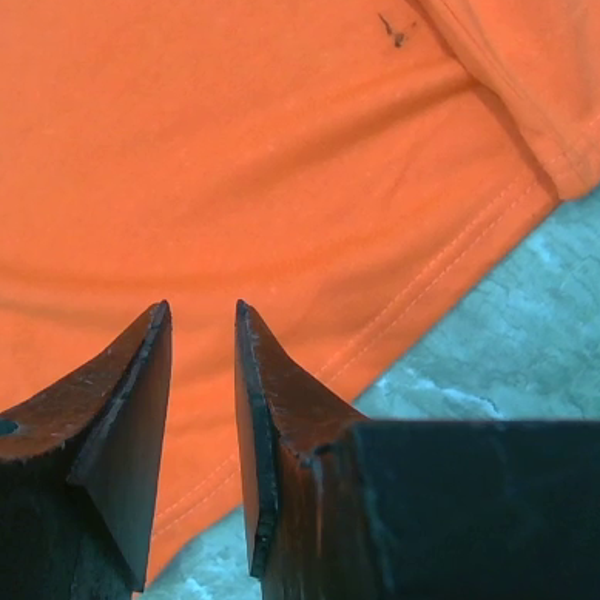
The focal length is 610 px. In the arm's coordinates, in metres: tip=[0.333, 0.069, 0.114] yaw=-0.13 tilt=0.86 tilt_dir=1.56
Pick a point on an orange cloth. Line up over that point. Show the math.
Orange cloth: at (26, 110)
Spot straight below the gripper: (245, 284)
Error right in the picture ≈ -0.095 m
Error up in the picture ≈ 0.073 m
Picture right, in the arm's axes = (cos(yaw), sin(yaw)) = (cos(-0.13), sin(-0.13)) = (0.992, -0.130)
Picture up, in the arm's axes = (-sin(yaw), cos(yaw)) = (0.130, 0.992)
Move = error right × picture right + error up × picture up = -0.095 × (0.992, -0.130) + 0.073 × (0.130, 0.992) = (-0.085, 0.085) m
Goal = tip + move = (0.333, 0.069) + (-0.085, 0.085) = (0.248, 0.154) m
Distance to move = √((-0.085)² + 0.085²) = 0.120 m
Lined up to begin with (within 0.02 m)? 0.120 ≥ 0.02, so no
